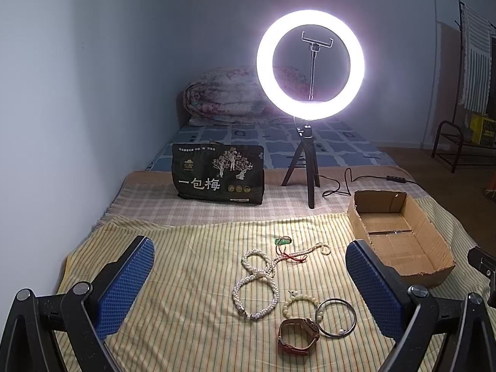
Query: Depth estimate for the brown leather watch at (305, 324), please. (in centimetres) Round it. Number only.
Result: 28
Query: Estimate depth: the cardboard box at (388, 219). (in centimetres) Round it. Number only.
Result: 49
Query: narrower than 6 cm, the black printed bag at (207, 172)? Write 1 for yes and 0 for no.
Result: 0
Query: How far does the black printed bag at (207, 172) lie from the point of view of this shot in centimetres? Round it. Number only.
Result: 58
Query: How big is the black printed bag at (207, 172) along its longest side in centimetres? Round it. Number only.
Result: 23
